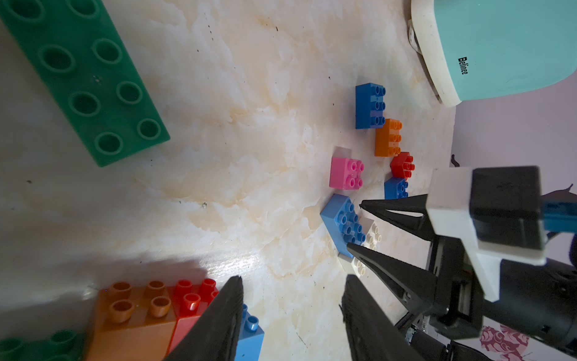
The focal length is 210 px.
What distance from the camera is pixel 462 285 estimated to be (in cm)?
15.5

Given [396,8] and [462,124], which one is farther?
[462,124]

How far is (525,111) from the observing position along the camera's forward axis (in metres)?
0.523

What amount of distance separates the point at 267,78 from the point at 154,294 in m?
0.150

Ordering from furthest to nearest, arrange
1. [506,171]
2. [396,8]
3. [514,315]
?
[396,8] > [514,315] > [506,171]

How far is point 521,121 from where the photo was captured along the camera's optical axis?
528 mm

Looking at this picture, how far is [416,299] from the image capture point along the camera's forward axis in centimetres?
16.5

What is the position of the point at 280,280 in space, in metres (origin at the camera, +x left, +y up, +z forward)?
(0.008, -0.085, 0.193)

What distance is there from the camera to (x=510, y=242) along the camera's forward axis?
4.10 inches

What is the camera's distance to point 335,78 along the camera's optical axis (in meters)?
0.213

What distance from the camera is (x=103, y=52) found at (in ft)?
0.275

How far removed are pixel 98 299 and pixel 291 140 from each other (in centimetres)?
15.2

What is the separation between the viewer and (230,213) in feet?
0.499

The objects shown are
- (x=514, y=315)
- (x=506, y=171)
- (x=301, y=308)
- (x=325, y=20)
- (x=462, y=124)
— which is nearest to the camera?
(x=506, y=171)

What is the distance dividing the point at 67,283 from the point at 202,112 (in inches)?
4.10

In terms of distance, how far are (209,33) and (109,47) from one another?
0.203ft

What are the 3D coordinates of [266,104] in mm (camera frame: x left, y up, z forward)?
(17, 56, 162)

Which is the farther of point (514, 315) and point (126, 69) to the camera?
point (514, 315)

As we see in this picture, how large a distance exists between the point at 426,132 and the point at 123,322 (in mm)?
511

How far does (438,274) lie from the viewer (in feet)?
0.525

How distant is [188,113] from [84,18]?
55 millimetres

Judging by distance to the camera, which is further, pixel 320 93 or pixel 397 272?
pixel 320 93

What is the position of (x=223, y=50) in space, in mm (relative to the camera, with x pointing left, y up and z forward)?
(43, 81, 135)
